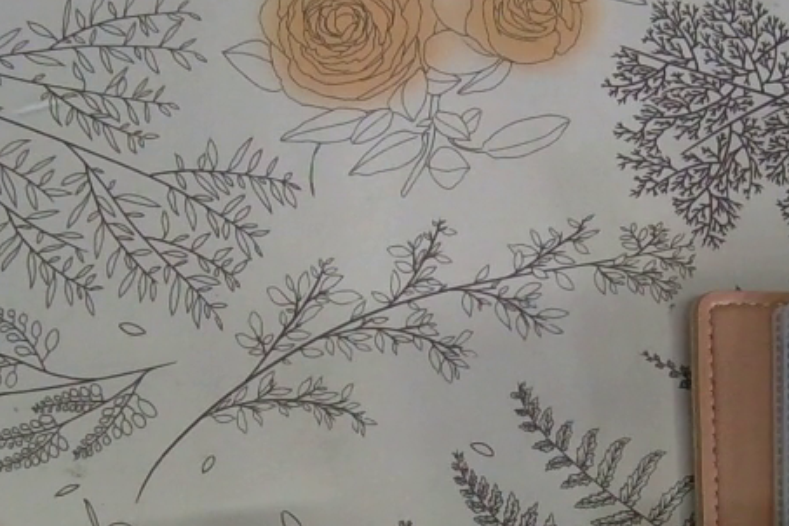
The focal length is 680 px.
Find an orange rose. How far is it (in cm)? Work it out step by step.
Pixel: (347, 18)
Edges: (261, 23), (432, 30)
Apparent span = √((432 - 261)² + (30 - 23)²) = 171 px
Physical span ≈ 3.9 cm
Distance = focal length · physical span / apparent span = 680 · 3.9 / 171 = 15.5 cm
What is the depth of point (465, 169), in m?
0.152
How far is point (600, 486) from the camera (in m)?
0.145
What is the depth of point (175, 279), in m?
0.148
